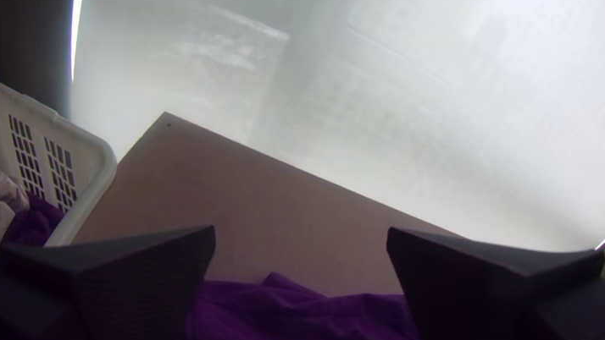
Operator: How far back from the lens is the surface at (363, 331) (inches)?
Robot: Roughly 11.2 inches
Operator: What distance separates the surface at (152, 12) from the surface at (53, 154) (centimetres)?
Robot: Roughly 31.4 centimetres
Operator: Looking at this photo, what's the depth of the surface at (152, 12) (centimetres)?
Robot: Roughly 43.9 centimetres
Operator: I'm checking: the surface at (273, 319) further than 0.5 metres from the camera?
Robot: Nope
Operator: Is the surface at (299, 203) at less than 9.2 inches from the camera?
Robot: Nope
